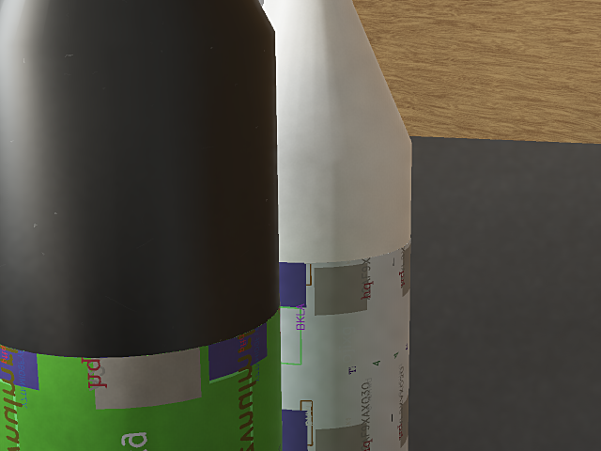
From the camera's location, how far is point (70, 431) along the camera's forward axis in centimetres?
27.7

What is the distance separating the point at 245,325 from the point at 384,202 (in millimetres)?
107

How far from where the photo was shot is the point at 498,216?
3.582 ft

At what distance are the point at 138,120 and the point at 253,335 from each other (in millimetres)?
69

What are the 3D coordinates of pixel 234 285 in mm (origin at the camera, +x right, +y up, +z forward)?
(-17, -16, 283)

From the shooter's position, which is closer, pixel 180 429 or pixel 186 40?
pixel 186 40

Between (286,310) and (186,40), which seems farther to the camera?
(286,310)

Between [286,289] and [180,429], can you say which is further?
[286,289]

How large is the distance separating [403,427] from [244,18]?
0.645 feet

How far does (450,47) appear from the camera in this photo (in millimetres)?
3624

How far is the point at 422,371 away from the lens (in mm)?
681

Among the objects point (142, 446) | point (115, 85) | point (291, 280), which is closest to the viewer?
point (115, 85)

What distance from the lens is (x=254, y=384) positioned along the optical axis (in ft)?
0.968

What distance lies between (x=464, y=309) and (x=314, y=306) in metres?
0.441

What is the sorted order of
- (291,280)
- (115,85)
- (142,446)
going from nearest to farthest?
(115,85), (142,446), (291,280)

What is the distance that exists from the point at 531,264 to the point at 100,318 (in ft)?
2.277

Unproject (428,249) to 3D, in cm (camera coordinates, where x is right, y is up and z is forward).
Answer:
(11.5, -2.2, 97.0)

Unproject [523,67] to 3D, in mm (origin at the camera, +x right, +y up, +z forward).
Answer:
(690, 490, 3344)

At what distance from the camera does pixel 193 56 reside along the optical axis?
26.2cm

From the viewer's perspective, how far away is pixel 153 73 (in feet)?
0.846

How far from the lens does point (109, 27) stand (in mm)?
255

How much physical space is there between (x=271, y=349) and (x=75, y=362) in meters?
0.058

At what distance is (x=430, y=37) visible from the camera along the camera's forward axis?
12.153ft
